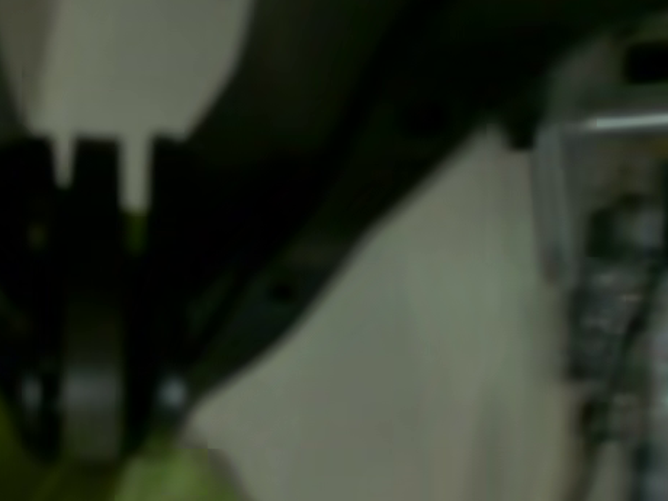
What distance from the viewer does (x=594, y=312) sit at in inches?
31.53

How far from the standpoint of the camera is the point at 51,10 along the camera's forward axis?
16.6 cm

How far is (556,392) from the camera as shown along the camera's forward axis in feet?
2.437

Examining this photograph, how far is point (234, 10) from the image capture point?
239mm
